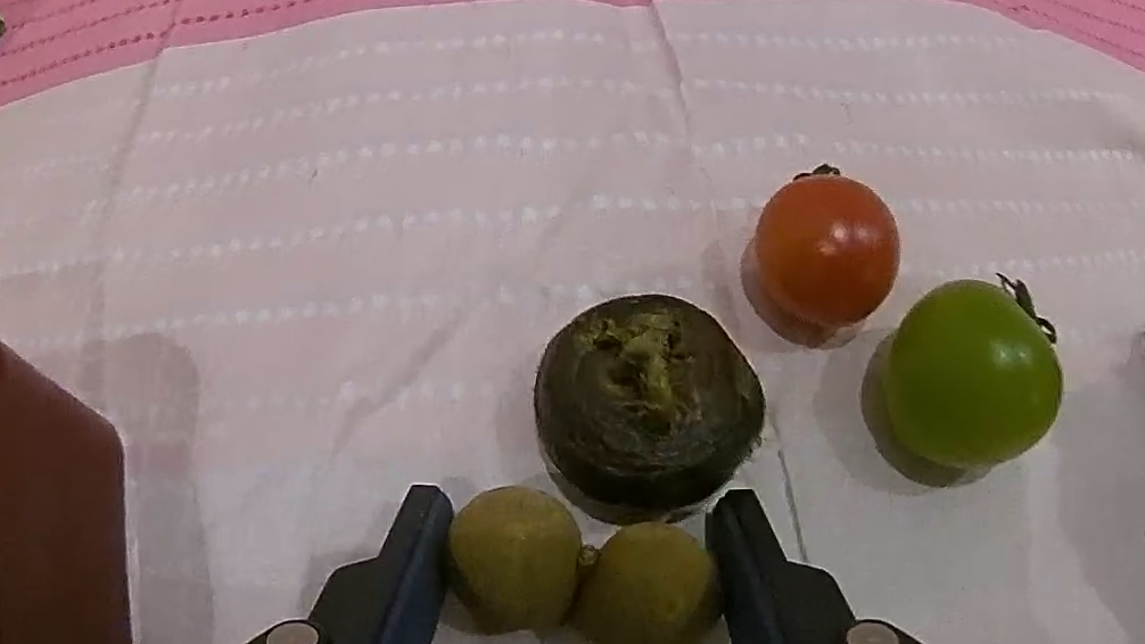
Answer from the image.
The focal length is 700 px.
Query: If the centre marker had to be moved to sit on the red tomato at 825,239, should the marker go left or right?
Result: right
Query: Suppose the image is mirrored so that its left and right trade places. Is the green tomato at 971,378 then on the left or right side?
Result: left
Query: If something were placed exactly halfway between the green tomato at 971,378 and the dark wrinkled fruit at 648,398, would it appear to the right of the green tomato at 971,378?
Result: no
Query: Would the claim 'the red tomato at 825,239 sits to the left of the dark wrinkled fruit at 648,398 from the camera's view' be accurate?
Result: no
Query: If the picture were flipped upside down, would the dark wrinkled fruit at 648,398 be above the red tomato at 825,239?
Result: yes
